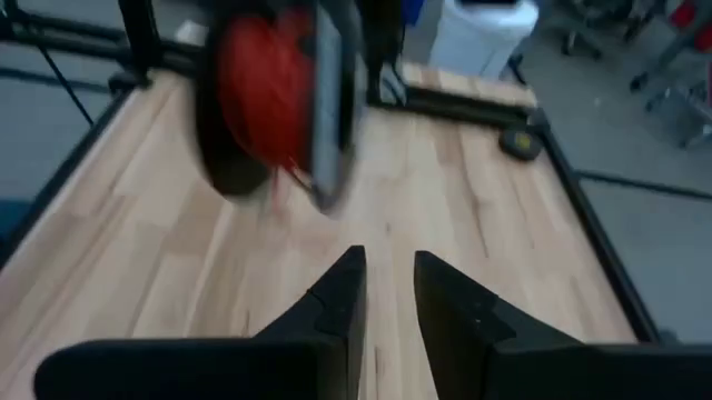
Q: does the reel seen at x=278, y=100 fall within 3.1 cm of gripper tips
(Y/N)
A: N.
